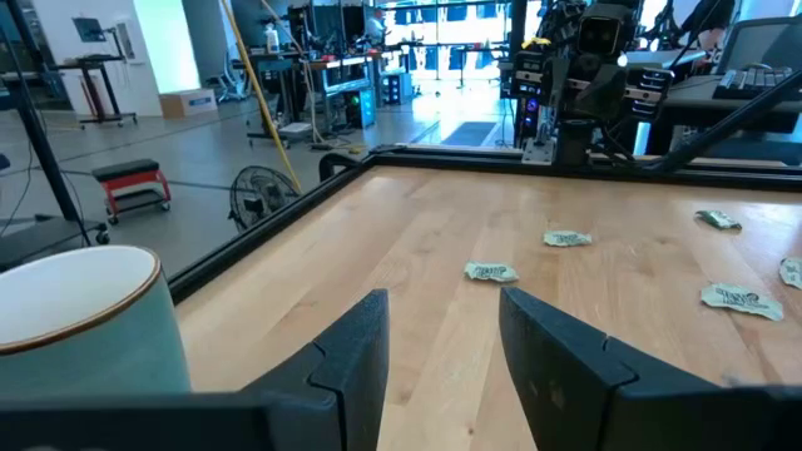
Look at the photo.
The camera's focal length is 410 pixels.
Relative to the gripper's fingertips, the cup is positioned 0.151 metres to the left, 0.051 metres down and 0.055 metres forward.
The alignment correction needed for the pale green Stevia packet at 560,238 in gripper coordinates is 0.172 metres to the right and 0.117 metres down.
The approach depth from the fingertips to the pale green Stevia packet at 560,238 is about 0.349 metres.
